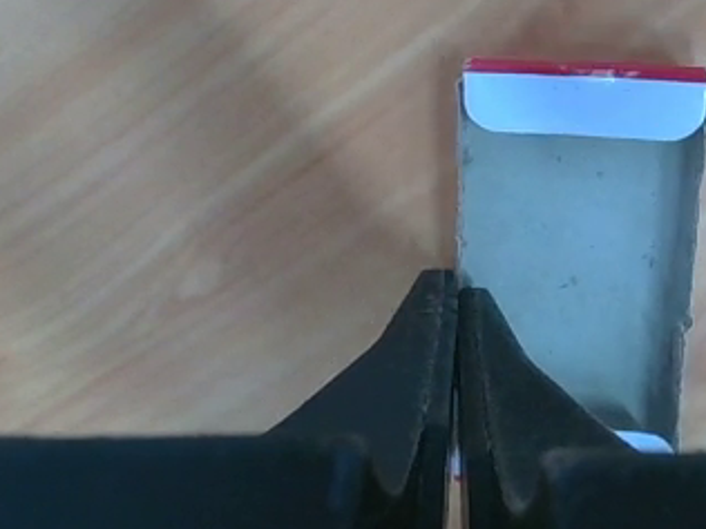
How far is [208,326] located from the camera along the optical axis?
0.161 m

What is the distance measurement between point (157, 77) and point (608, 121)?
7.5cm

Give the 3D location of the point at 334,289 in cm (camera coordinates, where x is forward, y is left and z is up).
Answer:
(15.6, 0.3, -0.4)

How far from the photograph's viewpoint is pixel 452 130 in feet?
0.474

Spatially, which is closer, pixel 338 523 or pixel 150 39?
pixel 338 523

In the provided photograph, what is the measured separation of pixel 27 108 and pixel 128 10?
0.025 metres

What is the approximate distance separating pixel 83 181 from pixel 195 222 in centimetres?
2.0

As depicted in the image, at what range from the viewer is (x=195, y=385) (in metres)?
0.164

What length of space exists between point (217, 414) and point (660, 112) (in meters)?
0.095

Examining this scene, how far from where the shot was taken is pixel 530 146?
0.461 feet

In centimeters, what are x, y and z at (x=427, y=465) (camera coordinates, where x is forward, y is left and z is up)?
(8.0, -0.7, -1.8)

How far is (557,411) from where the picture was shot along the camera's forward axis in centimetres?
8.9

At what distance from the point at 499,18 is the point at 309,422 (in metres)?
0.080

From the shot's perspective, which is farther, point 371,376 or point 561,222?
point 561,222

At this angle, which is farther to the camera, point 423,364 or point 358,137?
point 358,137

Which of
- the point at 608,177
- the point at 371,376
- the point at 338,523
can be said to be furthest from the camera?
the point at 608,177

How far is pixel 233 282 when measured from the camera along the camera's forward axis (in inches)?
6.20

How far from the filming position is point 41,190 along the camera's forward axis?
6.16 inches

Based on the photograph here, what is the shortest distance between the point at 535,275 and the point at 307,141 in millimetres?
45

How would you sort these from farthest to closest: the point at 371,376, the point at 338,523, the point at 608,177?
1. the point at 608,177
2. the point at 371,376
3. the point at 338,523

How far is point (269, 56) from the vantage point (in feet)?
0.475

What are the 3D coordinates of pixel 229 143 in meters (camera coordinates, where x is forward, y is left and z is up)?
(0.150, 0.021, 0.021)

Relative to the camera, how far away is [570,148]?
140 millimetres
